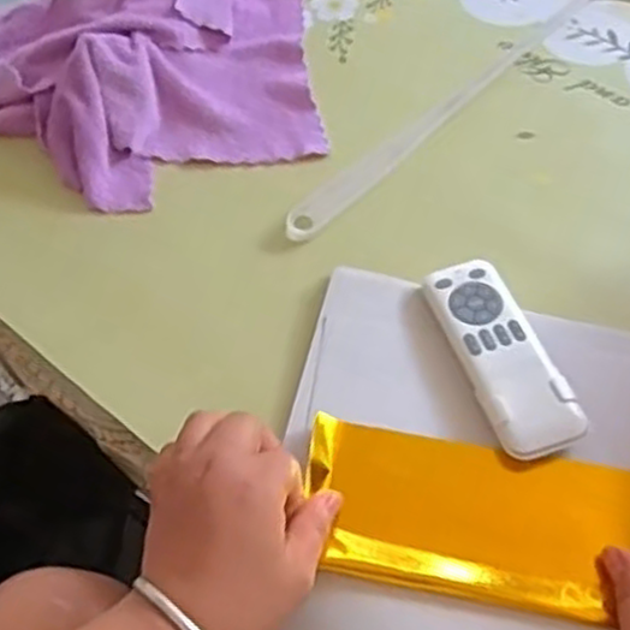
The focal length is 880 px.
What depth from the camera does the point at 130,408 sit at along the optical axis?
1.685 feet

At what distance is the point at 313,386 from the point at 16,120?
0.999 ft

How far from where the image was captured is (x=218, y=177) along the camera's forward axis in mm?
612

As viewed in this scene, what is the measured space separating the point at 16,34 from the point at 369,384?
1.343 ft

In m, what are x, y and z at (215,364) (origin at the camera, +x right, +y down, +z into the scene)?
(-0.061, 0.030, 0.530)

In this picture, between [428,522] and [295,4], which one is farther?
[295,4]

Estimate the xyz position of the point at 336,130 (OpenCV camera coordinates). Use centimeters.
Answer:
(1.4, -13.2, 63.0)

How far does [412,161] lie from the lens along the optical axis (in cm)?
61.2

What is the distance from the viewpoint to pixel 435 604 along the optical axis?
435mm

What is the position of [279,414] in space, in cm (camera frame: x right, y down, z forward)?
(-2.1, 5.7, 50.8)

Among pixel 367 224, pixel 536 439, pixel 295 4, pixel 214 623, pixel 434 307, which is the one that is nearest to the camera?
pixel 214 623

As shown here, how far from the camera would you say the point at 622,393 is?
0.506 m

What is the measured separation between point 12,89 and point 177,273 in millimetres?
198

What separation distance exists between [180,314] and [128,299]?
3.7 centimetres

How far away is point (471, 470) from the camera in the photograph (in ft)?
1.605

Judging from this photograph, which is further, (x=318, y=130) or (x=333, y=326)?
(x=318, y=130)

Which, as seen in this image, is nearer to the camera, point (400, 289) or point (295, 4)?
point (400, 289)

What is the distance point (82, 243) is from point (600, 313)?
0.332m

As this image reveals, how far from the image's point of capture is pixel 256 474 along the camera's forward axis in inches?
16.64

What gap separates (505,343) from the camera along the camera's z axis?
0.513m

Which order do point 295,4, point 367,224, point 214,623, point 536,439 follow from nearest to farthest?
point 214,623 → point 536,439 → point 367,224 → point 295,4

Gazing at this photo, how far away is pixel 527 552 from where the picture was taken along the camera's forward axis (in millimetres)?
473

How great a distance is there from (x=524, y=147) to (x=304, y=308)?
20.3 centimetres
